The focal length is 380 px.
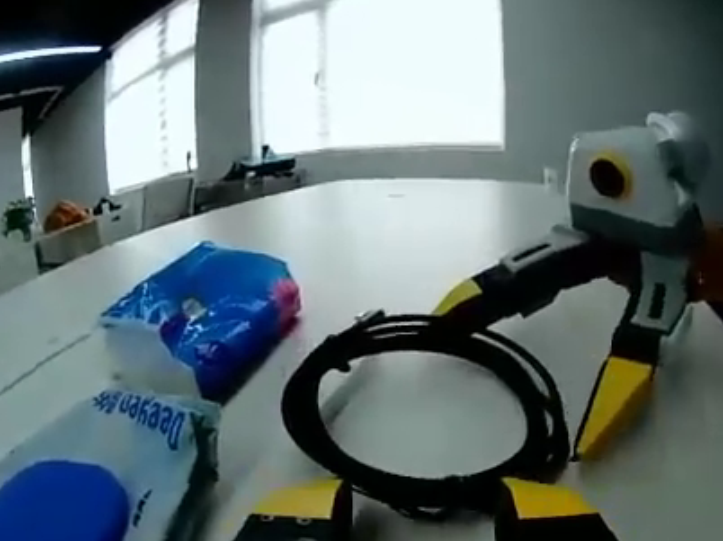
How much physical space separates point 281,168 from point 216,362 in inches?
104.38

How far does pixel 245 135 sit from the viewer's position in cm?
297.4

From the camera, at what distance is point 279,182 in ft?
8.750

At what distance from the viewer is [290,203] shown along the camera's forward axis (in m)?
1.052

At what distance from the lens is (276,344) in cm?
27.1

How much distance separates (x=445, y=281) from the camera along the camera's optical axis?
14.46 inches

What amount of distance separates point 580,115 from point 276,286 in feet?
7.140

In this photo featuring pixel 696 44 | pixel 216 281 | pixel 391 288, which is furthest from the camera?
pixel 696 44

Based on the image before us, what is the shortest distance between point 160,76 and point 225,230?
12.637ft

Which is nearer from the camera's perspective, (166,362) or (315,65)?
(166,362)

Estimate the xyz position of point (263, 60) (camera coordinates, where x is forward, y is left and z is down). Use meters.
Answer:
(2.816, 0.904, -1.777)

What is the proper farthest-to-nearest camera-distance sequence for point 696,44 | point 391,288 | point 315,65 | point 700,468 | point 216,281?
point 315,65, point 696,44, point 391,288, point 216,281, point 700,468

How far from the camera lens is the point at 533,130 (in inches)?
77.07

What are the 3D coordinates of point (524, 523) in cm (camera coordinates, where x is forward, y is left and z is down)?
(7.0, -3.6, 6.1)

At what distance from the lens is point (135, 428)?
14.7 cm

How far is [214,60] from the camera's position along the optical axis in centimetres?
292.4

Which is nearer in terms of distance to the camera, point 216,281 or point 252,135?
point 216,281

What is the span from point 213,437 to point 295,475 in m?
0.041

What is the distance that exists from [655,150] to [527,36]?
7.434 feet

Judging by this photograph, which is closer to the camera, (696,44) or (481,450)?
(481,450)

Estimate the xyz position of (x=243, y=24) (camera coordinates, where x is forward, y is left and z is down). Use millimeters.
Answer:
(2700, 1125, -2130)

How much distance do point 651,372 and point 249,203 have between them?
116.7 cm

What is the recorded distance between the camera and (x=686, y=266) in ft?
0.511
